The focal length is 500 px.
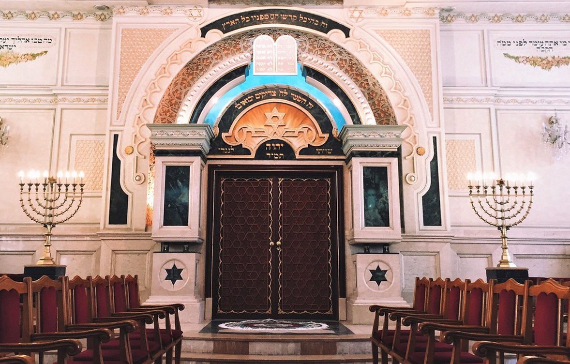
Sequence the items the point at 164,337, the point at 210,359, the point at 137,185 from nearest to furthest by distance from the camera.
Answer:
1. the point at 164,337
2. the point at 210,359
3. the point at 137,185

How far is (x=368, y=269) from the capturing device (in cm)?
643

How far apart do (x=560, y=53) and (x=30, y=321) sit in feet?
26.6

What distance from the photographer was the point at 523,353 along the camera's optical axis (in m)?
2.21

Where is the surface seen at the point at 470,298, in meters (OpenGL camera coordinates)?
(1.30, -0.82, -3.48)

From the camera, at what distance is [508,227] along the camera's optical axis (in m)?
6.03

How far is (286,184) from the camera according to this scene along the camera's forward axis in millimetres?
7439

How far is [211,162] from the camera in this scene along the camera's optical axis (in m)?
7.37

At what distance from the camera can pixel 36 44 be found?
7.54 m

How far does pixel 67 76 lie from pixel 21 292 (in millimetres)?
5563

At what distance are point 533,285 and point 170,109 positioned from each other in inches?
222

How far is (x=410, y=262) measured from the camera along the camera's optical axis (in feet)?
22.4

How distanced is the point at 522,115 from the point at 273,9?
4.09 metres

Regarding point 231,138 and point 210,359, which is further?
point 231,138

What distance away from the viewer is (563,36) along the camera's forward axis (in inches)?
308

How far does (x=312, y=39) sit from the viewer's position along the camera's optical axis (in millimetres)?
7580

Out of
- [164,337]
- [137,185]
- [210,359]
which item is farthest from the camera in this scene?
[137,185]

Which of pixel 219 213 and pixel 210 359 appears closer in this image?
pixel 210 359

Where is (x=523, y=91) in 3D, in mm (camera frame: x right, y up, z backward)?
(3623, 1369, -7604)

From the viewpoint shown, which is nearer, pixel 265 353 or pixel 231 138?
pixel 265 353

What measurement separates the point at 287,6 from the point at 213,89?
1695mm

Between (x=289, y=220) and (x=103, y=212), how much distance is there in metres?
2.63

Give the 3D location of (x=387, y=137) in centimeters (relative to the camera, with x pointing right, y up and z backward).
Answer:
(138, 59, -670)
